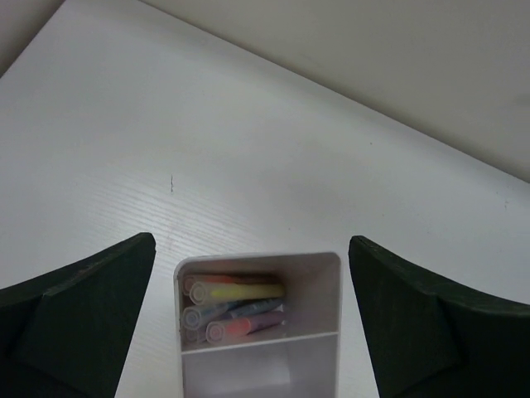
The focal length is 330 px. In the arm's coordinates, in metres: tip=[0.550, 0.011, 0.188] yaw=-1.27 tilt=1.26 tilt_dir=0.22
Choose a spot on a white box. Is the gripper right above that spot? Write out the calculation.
White box: at (290, 360)
Going straight down, the gripper lands at: (236, 256)
Offset right in the picture ≈ 0.072 m
Offset up in the picture ≈ -0.063 m
Picture right, in the arm's axes = (cos(yaw), sin(yaw)) = (cos(-1.27), sin(-1.27)) = (0.296, -0.955)
Picture up, in the arm's axes = (-sin(yaw), cos(yaw)) = (0.955, 0.296)
Move = offset right × picture right + offset up × picture up = 0.072 × (0.296, -0.955) + (-0.063) × (0.955, 0.296) = (-0.039, -0.087) m
Target = tip + move = (0.550, 0.011) + (-0.039, -0.087) = (0.511, -0.076) m
Length of the move = √((-0.039)² + (-0.087)²) = 0.095 m
Lined up (within 0.02 m)? 0.095 ≥ 0.02, so no
